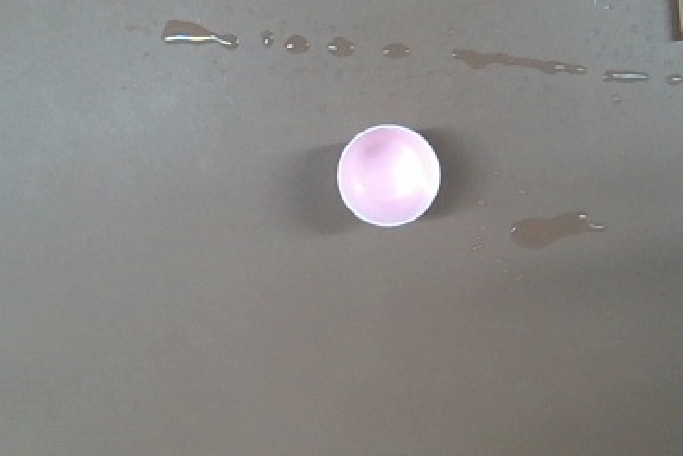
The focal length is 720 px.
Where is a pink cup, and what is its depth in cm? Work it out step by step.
Location: (389, 167)
Opposite edges: (337, 176), (439, 176)
Apparent span = 439 - 337 = 102 px
Real span ~ 8.1 cm
Depth = focal length * real span / apparent span = 720 * 8.1 / 102 = 57.2 cm
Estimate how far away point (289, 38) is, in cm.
60.7
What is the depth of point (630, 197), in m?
0.624
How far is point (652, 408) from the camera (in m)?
0.657
